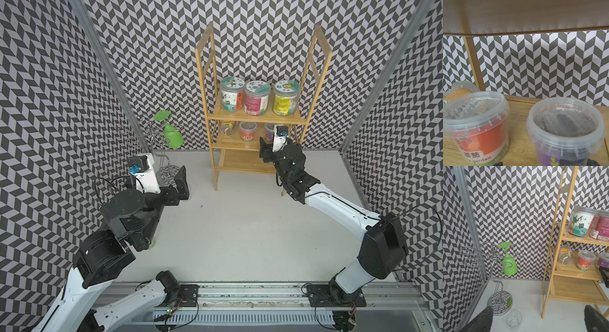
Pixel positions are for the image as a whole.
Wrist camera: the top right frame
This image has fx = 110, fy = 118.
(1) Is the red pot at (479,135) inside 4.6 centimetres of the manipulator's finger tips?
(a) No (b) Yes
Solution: a
